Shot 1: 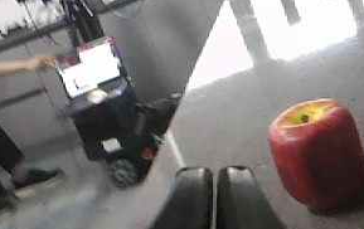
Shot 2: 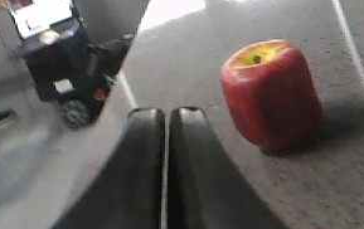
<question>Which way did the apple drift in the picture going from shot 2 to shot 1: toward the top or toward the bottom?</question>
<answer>Toward the bottom.</answer>
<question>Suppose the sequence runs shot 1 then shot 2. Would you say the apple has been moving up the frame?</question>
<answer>Yes.</answer>
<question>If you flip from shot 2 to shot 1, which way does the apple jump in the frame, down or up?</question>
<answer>Down.</answer>
